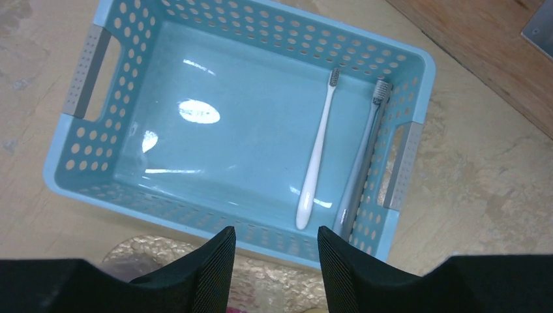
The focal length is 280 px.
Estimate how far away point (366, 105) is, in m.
0.328
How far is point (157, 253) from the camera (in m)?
0.311
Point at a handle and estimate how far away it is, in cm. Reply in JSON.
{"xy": [98, 36], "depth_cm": 23.5}
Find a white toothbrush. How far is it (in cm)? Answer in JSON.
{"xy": [312, 176], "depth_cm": 31.5}
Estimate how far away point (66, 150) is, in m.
0.236
